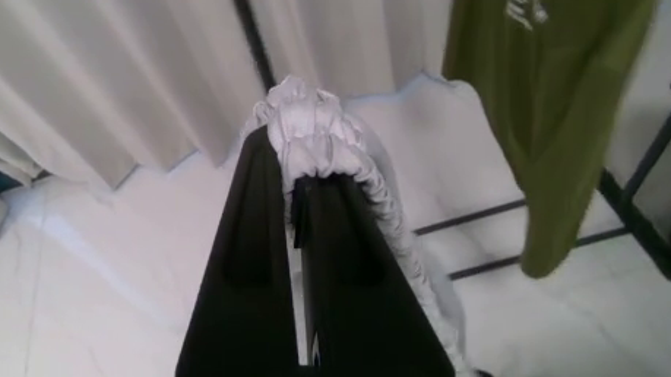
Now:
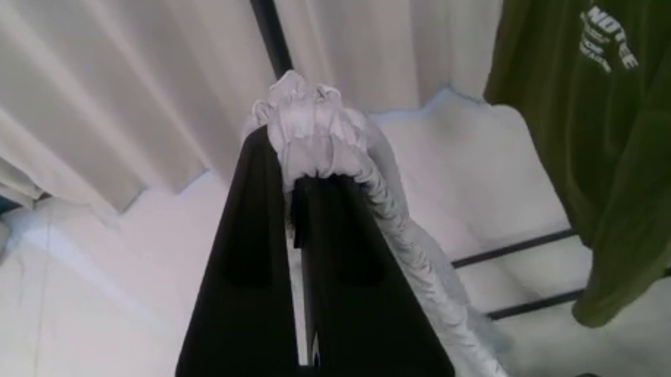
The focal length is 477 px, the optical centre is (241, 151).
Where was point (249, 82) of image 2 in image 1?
[237, 70]
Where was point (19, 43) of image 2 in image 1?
[23, 20]
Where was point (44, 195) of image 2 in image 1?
[43, 173]
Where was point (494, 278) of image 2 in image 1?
[457, 242]
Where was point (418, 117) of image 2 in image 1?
[396, 101]
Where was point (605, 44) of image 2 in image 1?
[525, 4]
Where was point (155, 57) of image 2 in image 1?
[148, 37]
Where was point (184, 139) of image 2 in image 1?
[175, 118]
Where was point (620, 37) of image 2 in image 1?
out of view
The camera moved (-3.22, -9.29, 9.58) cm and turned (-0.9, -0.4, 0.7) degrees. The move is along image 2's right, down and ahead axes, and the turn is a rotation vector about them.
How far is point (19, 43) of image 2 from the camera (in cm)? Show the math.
Same point in image 1: (23, 20)
Lens distortion: small
Corrected for the turn = (23, 20) rotated by (0.9, 0.4, -0.7) degrees = (24, 15)
Disparity in y = 15 - 43 = -28 px
Pixels from centre = 15 - 151 = -136 px
Depth = (focal length * move down - pixels from centre * move ahead) / disparity = (477 * (-9.29) - (-136) * 9.58) / (-28) = (-4431.33 - (-1302.88)) / (-28) = -3128.45 / (-28) = 111.7 cm
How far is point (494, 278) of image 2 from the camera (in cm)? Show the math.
Same point in image 1: (457, 242)
Lens distortion: small
Corrected for the turn = (457, 242) rotated by (0.9, 0.4, -0.7) degrees = (461, 232)
Disparity in y = 232 - 278 = -46 px
Pixels from centre = 232 - 151 = 81 px
Depth = (focal length * move down - pixels from centre * move ahead) / disparity = (477 * (-9.29) - 81 * 9.58) / (-46) = (-4431.33 - 775.98) / (-46) = -5207.31 / (-46) = 113.2 cm
